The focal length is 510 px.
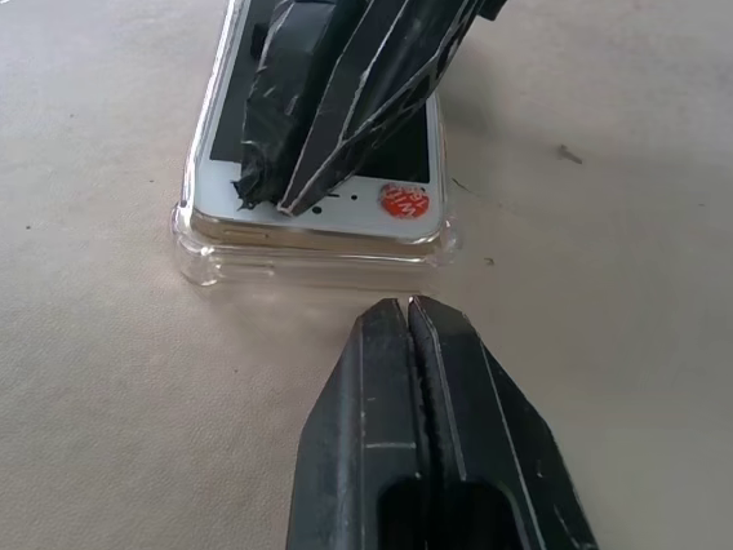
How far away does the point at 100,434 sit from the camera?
0.274ft

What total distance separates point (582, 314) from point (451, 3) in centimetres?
6.7

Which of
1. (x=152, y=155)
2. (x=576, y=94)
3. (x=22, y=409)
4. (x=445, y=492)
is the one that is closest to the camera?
(x=445, y=492)

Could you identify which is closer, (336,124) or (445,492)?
(445,492)

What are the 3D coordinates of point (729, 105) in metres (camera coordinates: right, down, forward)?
(0.121, -0.056, 0.170)

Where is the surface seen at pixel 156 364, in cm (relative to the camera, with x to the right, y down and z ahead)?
(-3.8, 1.6, 9.2)

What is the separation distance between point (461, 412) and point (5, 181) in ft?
0.351

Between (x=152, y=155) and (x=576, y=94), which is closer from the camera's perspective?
(x=152, y=155)

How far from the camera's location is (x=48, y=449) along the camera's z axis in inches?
3.18

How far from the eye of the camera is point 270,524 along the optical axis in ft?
0.256

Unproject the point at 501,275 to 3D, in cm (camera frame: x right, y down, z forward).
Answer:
(2.9, 0.0, 11.2)

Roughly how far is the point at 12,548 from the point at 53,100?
0.332ft

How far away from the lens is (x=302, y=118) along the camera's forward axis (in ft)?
0.323

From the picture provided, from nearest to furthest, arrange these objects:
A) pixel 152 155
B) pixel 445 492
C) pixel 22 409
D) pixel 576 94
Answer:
pixel 445 492 → pixel 22 409 → pixel 152 155 → pixel 576 94

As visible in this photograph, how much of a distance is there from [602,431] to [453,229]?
51 millimetres

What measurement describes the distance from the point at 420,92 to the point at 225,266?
0.171 ft

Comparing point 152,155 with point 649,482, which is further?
point 152,155

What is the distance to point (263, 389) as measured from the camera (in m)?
0.092

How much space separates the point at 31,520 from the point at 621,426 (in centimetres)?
10.0

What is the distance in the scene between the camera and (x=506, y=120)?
14.6 cm

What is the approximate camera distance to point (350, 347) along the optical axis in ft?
0.280

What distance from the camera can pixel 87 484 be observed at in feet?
0.259

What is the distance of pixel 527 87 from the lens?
15.8cm
